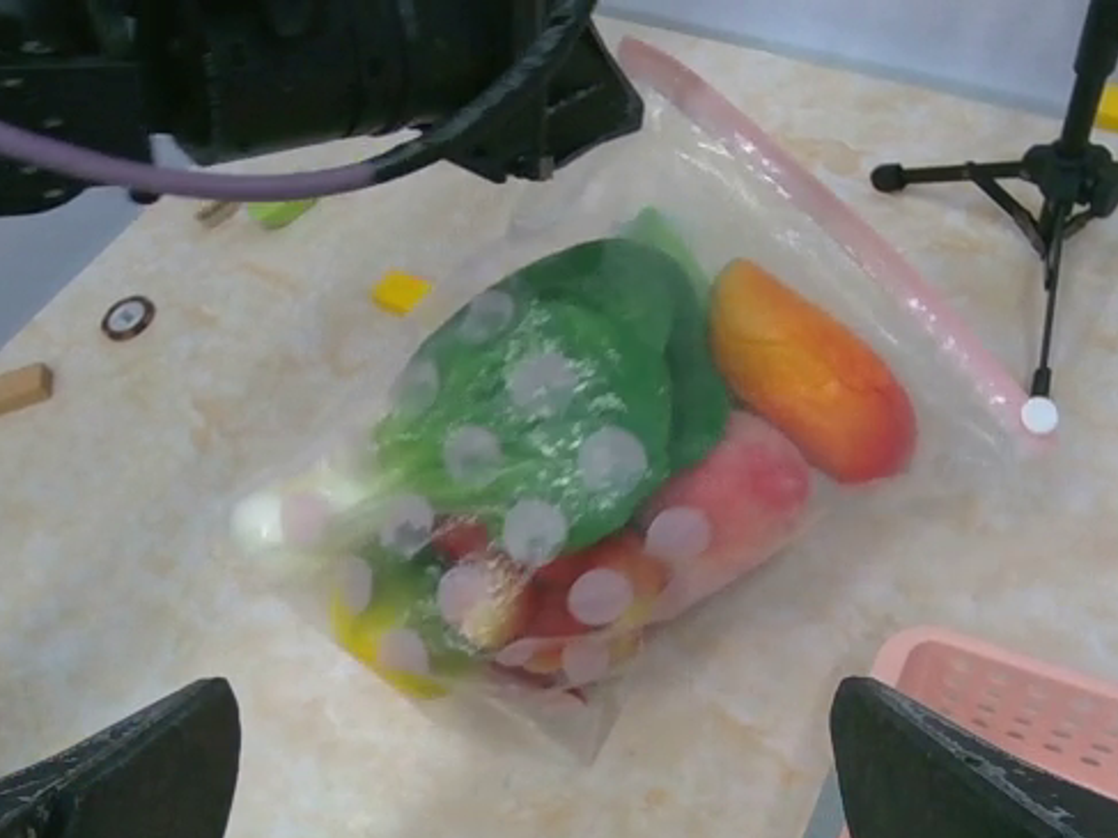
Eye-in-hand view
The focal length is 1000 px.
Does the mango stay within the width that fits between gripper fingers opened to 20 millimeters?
nope

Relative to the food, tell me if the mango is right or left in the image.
right

